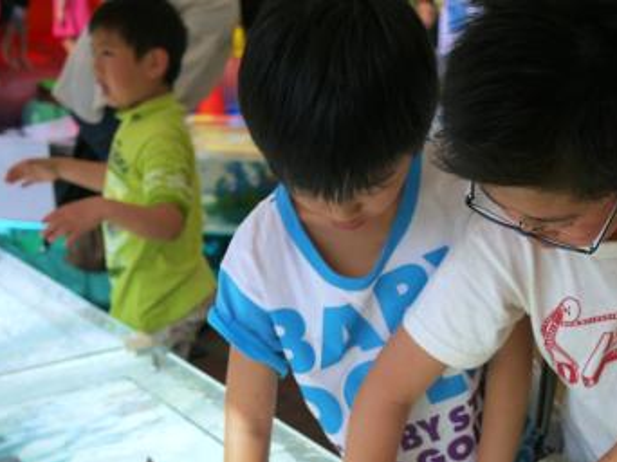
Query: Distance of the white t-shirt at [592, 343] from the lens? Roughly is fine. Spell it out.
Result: One hundred thirty-five centimetres
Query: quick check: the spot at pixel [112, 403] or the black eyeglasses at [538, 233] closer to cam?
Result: The black eyeglasses at [538, 233]
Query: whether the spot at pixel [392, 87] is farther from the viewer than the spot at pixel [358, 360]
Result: No
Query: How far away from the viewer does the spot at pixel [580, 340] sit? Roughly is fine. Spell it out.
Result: One hundred thirty-five centimetres
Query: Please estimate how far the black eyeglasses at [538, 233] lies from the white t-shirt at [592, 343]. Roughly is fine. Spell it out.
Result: Fifteen centimetres
